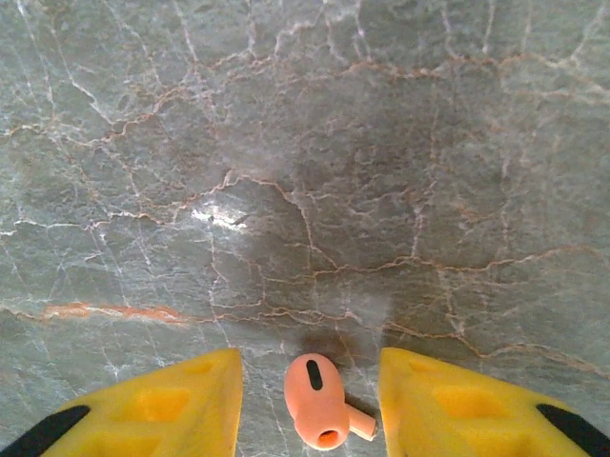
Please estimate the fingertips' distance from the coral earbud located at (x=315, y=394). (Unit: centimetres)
0.7 cm
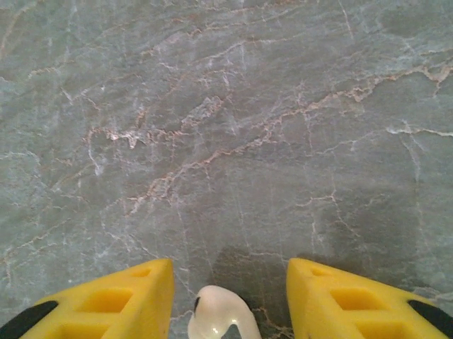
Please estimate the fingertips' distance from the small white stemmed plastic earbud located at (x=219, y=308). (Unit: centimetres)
1.5 cm
